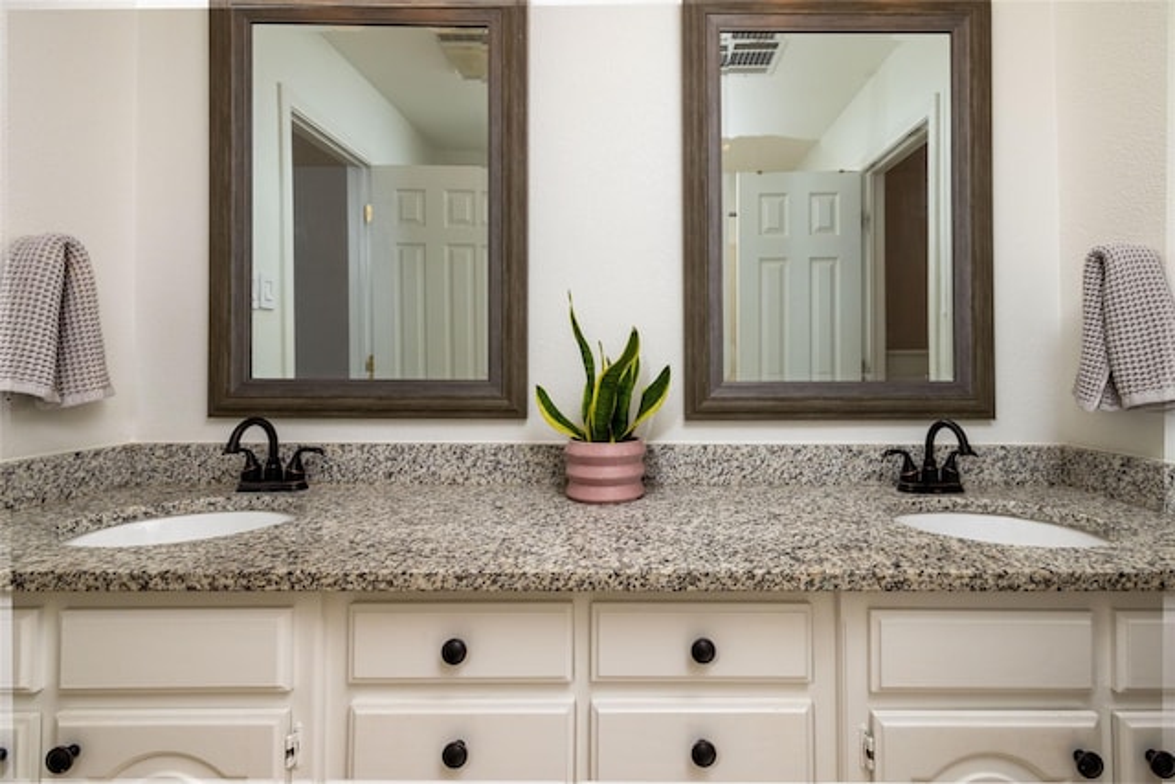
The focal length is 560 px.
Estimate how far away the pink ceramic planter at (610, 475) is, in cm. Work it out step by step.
Opposite edges: (564, 472), (645, 472)
Actual size ≈ 15.2 cm
Size in pixels = 645 − 564 = 81 px
Distance from the camera = focal length × actual size / size in pixels = 560 × 15.2 / 81 = 105.1 cm
